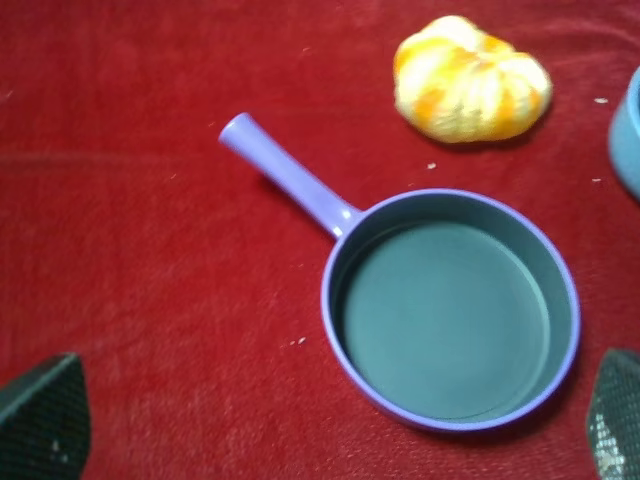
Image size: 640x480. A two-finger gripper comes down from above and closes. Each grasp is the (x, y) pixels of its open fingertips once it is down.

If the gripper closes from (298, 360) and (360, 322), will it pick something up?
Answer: Yes

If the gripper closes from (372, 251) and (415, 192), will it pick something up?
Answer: No

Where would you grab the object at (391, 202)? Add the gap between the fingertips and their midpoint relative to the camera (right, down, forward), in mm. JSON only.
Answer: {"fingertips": [[381, 188], [407, 256]], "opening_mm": 53, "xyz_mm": [41, -21, 403]}

